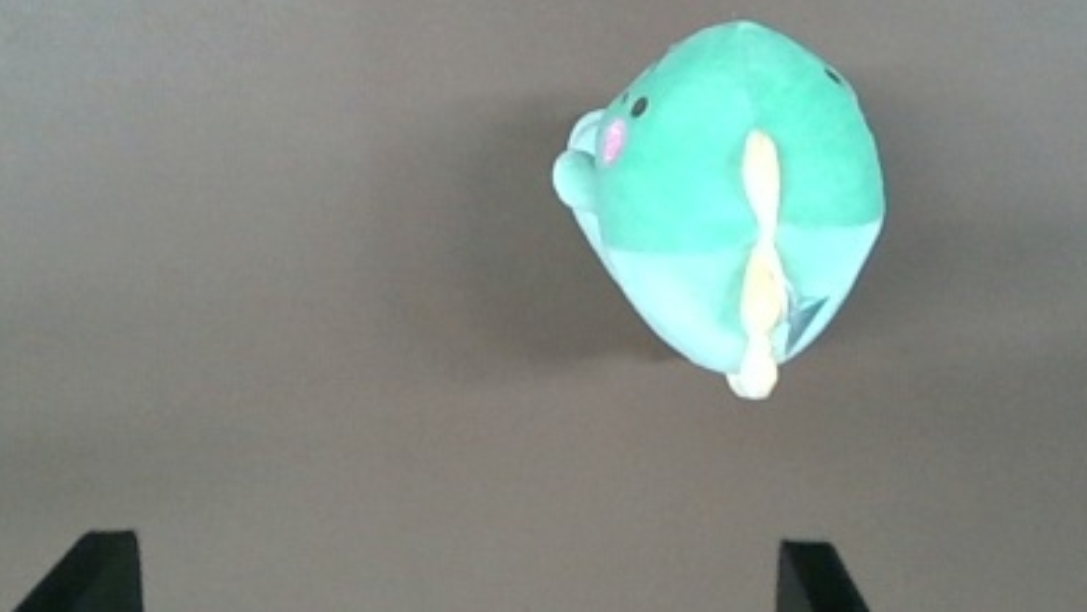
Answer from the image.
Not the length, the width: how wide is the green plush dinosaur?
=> 10.5 centimetres.
